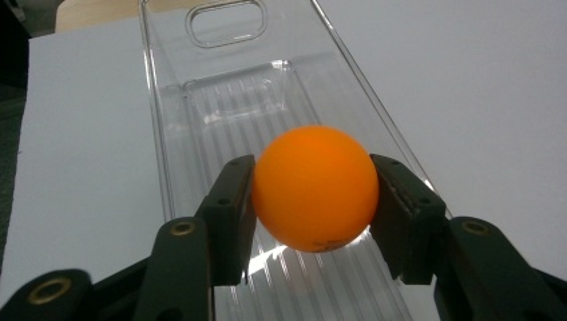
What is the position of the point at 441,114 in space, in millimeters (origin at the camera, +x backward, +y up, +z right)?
(-219, 35, 120)

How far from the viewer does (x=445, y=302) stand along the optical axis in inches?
2.57

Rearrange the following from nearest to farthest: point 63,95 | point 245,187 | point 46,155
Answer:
point 245,187, point 46,155, point 63,95

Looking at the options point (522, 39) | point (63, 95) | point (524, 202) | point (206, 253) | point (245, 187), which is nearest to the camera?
point (206, 253)

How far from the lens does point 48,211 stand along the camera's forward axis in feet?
0.617

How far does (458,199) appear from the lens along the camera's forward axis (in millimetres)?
185

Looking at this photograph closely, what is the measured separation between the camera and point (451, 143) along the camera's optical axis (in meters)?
0.206

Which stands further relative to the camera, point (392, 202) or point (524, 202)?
point (524, 202)

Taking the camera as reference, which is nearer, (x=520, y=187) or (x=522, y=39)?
(x=520, y=187)

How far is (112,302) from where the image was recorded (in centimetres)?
6.1

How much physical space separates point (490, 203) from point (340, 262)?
0.346 ft

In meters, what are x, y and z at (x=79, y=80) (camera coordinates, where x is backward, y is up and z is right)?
(-0.240, 0.067, -0.170)

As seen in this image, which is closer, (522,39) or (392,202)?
(392,202)

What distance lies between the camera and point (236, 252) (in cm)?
7.3

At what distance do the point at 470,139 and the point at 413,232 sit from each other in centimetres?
17.5

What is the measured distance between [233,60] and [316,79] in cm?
7.3

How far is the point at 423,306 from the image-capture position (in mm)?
155

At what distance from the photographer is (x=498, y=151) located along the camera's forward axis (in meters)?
0.202

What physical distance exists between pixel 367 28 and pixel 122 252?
0.265 m

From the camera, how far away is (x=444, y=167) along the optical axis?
0.644 feet

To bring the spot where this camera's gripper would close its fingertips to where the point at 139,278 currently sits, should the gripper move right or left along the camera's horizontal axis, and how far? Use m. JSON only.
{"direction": "left", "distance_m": 0.042}

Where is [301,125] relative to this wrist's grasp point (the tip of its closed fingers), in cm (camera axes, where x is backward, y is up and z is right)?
(-10.2, 3.4, 0.4)

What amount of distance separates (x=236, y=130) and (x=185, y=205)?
0.064 m

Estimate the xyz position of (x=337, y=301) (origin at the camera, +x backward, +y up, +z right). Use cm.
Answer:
(-15.7, -7.7, 2.9)

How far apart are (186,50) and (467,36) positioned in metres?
0.251

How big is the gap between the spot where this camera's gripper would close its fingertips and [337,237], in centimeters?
3.8

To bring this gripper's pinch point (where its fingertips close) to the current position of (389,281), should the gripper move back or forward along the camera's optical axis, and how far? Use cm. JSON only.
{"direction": "forward", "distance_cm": 4.8}
